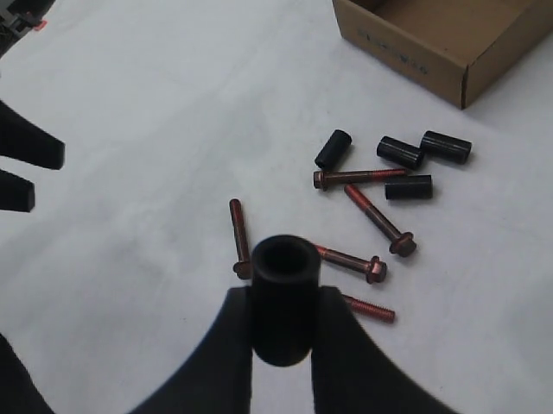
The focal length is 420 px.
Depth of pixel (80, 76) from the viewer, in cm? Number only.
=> 55.7
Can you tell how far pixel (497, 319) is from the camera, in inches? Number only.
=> 11.0
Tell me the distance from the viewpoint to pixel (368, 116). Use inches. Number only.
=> 15.0
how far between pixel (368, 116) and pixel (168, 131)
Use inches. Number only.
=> 8.4
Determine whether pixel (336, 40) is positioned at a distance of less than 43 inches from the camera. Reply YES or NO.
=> YES
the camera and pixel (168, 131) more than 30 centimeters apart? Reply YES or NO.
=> YES
